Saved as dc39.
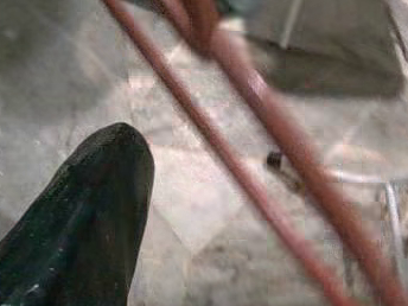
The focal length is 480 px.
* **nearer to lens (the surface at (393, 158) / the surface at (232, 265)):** the surface at (232, 265)
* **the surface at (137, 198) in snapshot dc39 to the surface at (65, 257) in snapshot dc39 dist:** 0.030 metres
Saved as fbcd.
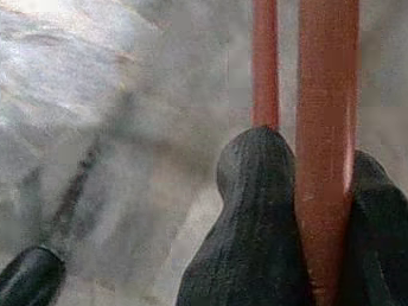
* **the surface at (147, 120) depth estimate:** 0.654 metres
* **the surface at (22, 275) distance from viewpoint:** 0.604 metres
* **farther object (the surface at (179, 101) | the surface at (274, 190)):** the surface at (179, 101)
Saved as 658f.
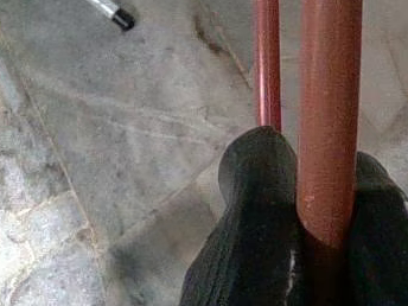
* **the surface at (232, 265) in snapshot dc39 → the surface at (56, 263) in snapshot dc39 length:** 0.825 metres
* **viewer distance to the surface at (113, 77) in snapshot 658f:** 0.747 metres
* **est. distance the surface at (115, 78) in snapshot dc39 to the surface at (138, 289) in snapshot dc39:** 0.382 metres
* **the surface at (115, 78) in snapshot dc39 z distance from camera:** 0.918 metres
